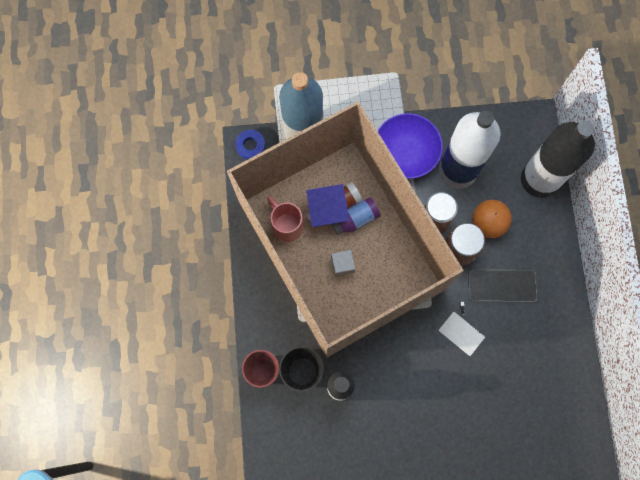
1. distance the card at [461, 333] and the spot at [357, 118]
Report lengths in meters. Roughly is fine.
0.5 metres.
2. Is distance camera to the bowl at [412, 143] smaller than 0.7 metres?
No.
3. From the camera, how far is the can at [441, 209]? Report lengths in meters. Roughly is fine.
1.6 metres.
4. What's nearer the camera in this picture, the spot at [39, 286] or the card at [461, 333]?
The card at [461, 333].
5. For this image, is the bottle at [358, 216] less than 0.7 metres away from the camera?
No.
